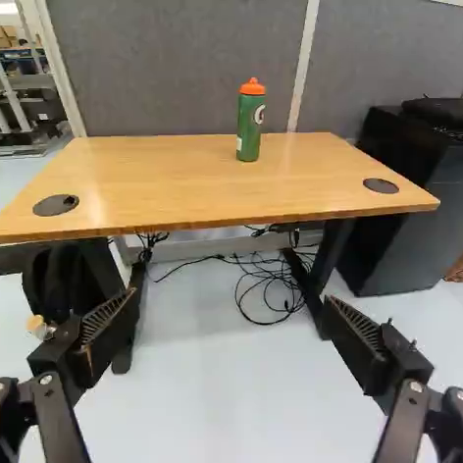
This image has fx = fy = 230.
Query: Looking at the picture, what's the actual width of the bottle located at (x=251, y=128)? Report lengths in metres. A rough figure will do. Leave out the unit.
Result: 0.07
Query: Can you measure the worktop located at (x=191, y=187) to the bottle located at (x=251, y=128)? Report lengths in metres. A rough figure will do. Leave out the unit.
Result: 0.26
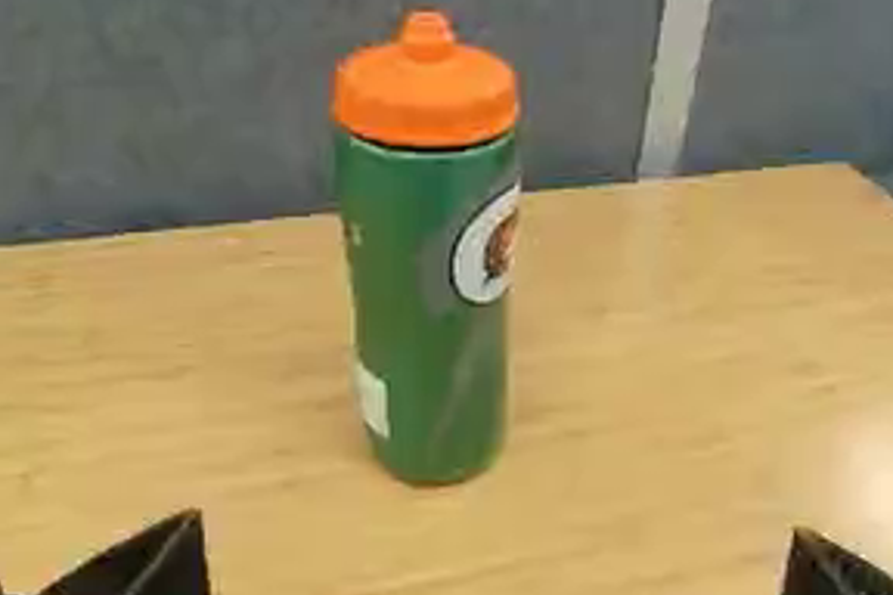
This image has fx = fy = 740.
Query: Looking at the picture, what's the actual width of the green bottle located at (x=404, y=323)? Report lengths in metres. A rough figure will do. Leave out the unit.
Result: 0.07
